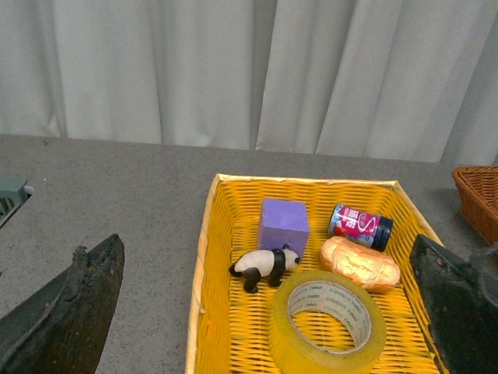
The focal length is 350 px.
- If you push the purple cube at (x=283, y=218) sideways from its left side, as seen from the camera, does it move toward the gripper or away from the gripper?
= away from the gripper
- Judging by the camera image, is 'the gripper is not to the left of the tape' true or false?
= false
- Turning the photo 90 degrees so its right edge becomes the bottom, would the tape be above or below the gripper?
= below
